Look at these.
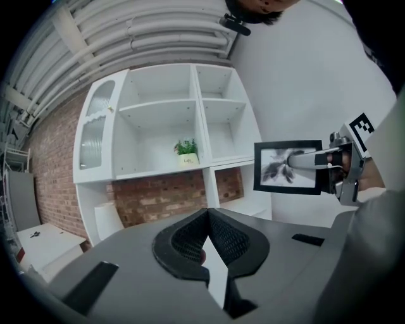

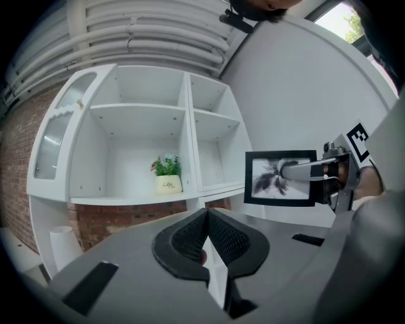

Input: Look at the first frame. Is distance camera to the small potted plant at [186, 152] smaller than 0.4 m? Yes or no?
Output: No.
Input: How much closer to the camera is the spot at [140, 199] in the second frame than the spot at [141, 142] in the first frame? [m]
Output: 0.348
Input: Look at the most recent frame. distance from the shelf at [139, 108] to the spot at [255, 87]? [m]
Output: 0.927
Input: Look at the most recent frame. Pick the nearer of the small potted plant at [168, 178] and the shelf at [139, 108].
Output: shelf
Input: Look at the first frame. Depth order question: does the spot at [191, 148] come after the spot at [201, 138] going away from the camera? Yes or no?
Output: Yes.
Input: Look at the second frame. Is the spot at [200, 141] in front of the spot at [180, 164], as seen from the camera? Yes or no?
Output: No.
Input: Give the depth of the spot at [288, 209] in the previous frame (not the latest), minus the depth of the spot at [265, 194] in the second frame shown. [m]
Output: 0.402
